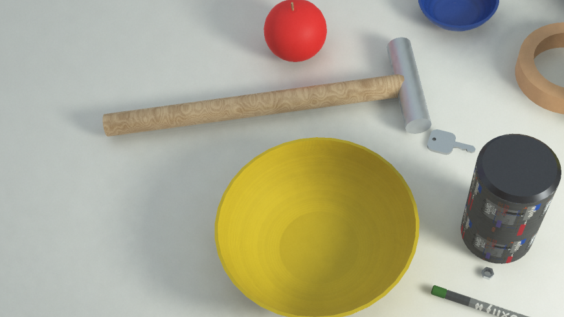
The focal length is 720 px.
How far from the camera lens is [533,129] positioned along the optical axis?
0.738 m

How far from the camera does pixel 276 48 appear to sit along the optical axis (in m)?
0.782

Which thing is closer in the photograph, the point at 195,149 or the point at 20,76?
the point at 195,149

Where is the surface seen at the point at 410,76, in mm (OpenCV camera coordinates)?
(135, -86, 756)

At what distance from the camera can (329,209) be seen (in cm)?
70.5

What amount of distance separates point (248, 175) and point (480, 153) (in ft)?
0.716

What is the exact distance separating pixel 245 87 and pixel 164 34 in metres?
0.133

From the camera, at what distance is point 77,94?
0.821 metres

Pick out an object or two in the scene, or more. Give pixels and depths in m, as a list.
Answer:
- hammer (291, 100): 0.759 m
- key (446, 143): 0.735 m
- bowl (316, 228): 0.696 m

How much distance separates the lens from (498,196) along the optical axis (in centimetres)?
56.9

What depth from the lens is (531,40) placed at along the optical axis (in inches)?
30.30

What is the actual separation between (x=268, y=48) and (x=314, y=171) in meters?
0.192

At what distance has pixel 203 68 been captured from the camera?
32.44 inches

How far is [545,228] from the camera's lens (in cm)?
67.8

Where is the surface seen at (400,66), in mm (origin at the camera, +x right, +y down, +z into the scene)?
(126, -97, 766)

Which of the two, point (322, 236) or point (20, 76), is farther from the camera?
point (20, 76)

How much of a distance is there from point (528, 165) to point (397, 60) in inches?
9.29

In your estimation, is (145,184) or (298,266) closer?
(298,266)
